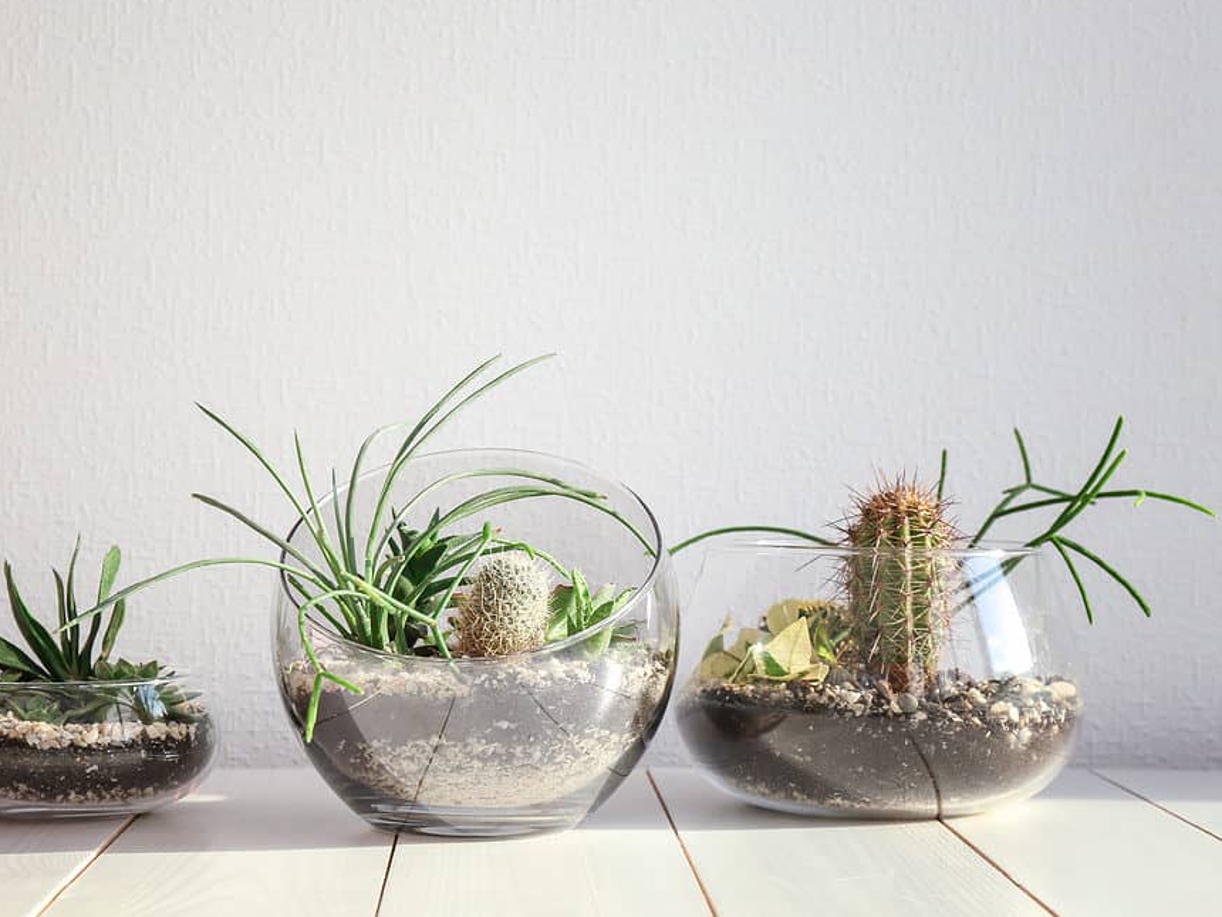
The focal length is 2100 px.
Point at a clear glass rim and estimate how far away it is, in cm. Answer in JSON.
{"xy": [509, 657], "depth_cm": 98.4}
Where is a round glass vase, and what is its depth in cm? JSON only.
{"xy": [878, 678], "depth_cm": 102.1}
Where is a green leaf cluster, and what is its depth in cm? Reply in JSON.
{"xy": [387, 550], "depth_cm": 108.8}
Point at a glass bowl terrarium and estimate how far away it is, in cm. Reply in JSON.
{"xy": [466, 629], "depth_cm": 100.4}
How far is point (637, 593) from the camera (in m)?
1.033
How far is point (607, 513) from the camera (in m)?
1.083
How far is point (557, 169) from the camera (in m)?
1.257
